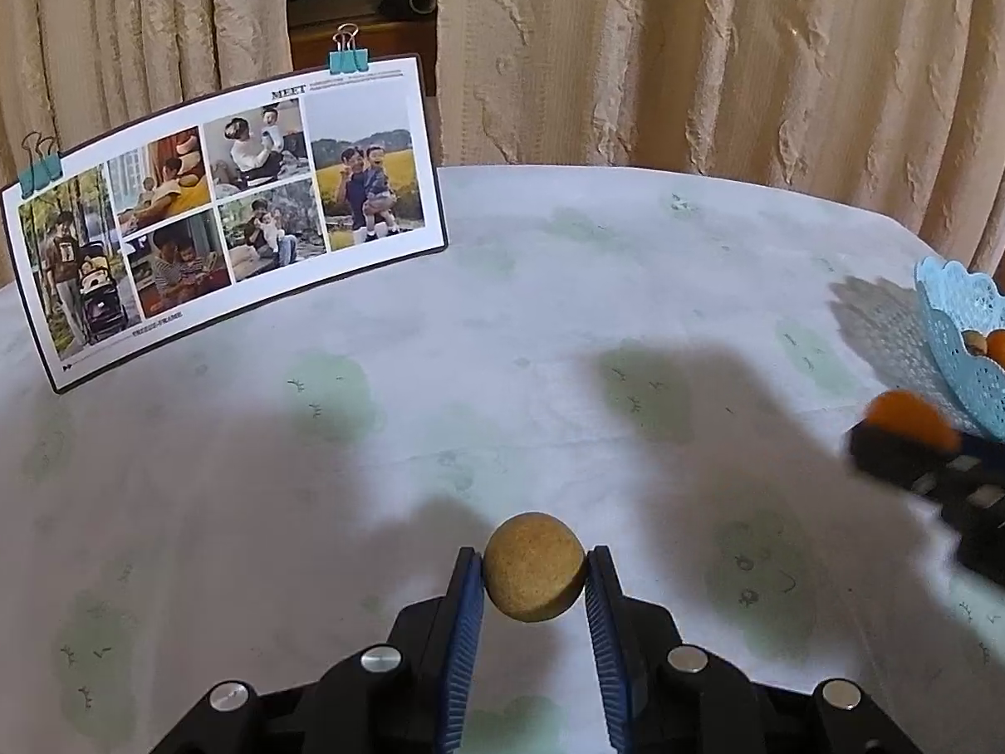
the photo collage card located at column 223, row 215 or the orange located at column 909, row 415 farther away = photo collage card
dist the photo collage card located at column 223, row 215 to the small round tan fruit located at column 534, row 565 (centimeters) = 28.4
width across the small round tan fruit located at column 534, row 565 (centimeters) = 2.3
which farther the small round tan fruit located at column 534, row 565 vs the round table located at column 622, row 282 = round table
